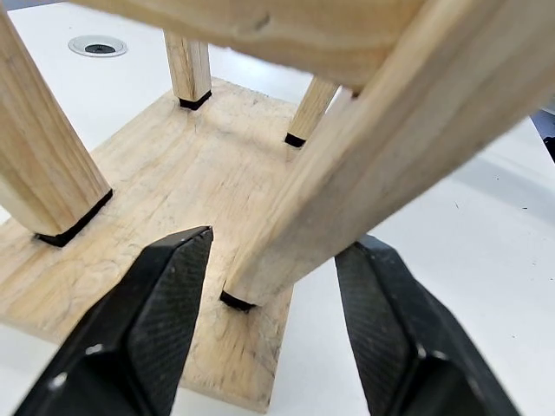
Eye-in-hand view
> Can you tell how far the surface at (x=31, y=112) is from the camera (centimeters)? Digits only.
9.8
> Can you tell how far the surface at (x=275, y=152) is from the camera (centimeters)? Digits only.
20.6
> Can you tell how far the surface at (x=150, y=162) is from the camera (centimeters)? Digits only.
17.2
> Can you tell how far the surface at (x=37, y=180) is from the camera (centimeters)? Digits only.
10.5
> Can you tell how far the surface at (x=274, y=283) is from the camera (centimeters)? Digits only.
9.3
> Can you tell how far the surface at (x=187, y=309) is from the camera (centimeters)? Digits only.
7.5
